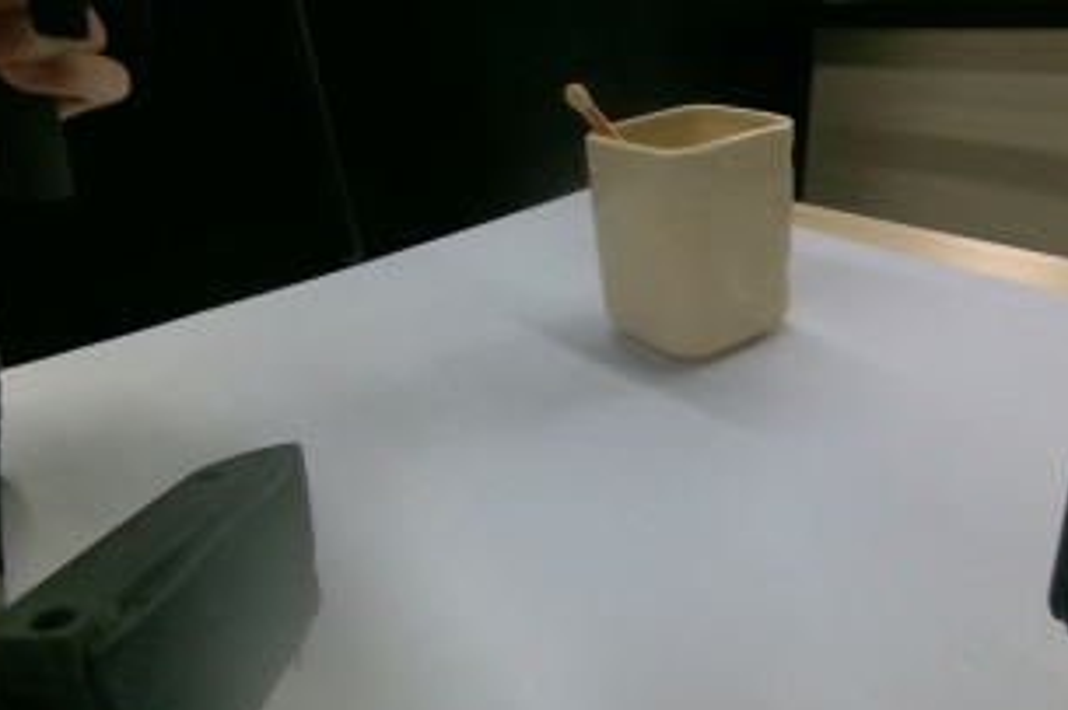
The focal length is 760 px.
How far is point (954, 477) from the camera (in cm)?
29.5
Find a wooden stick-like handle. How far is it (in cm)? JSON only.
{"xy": [590, 110], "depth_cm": 37.7}
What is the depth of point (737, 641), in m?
0.239
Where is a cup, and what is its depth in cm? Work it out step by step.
Location: (691, 229)
Endpoints: (597, 220), (793, 220)
Size in the image = 793 - 597 = 196 px
True size ≈ 9.8 cm
Distance from the camera = focal length · true size / size in the image = 760 · 9.8 / 196 = 38.0 cm
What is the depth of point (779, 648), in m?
0.236
